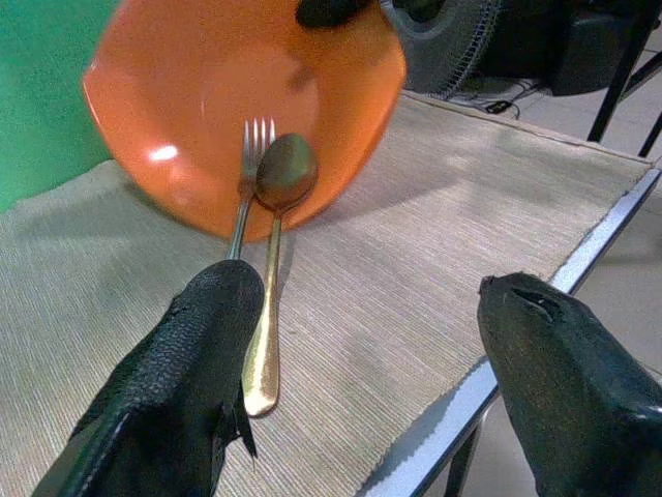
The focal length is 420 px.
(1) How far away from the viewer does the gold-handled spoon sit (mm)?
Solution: 244 millimetres
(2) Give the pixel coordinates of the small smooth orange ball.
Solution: small smooth orange ball not visible
